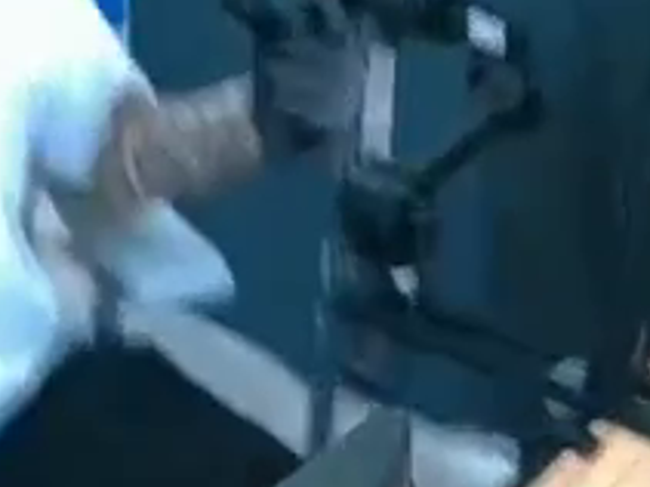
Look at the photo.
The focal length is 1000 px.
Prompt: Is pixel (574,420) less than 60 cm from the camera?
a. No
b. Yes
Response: a

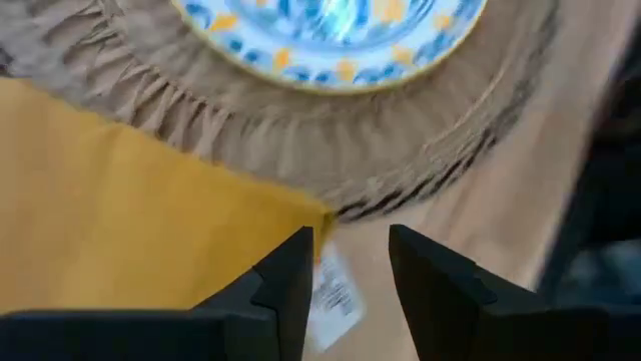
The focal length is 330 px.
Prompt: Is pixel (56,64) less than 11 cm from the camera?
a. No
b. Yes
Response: a

